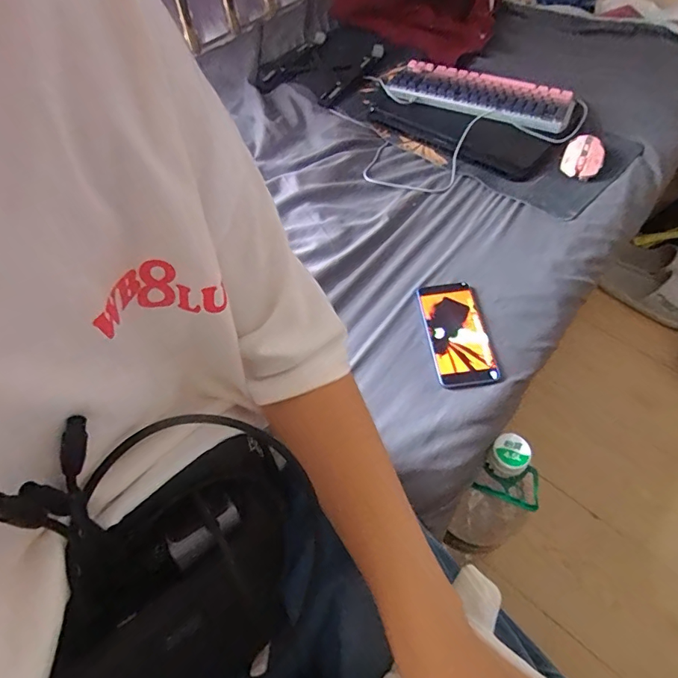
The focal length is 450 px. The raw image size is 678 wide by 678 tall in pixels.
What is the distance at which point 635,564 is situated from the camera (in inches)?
31.14

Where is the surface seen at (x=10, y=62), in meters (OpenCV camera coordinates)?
(-0.113, -0.095, 0.154)

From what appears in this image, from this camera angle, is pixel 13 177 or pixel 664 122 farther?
pixel 664 122

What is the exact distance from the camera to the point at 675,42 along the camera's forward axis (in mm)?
964

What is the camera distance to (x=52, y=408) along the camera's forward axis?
8.33 inches

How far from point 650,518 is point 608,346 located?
37.3 centimetres

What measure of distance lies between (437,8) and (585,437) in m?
1.00

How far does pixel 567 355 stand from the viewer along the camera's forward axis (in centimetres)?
101.2

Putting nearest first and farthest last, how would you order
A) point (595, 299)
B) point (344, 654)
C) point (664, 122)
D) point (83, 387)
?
point (83, 387), point (344, 654), point (664, 122), point (595, 299)

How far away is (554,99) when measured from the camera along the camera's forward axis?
0.88m

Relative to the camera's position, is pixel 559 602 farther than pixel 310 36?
No

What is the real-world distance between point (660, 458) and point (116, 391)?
0.98 m

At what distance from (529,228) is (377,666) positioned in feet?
2.19

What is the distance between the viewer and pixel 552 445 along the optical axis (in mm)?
910

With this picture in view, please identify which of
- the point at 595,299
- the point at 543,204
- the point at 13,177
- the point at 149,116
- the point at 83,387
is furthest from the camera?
the point at 595,299

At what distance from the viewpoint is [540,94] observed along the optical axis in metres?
0.90

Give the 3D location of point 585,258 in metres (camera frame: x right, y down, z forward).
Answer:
(0.367, -0.120, 0.670)

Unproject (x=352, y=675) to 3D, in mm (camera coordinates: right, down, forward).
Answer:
(9, 230, 307)

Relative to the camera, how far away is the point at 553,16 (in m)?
1.10

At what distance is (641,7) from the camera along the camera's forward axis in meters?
1.06

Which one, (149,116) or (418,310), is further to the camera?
(418,310)

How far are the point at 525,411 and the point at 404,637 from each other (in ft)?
2.55

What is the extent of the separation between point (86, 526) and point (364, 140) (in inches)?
32.65
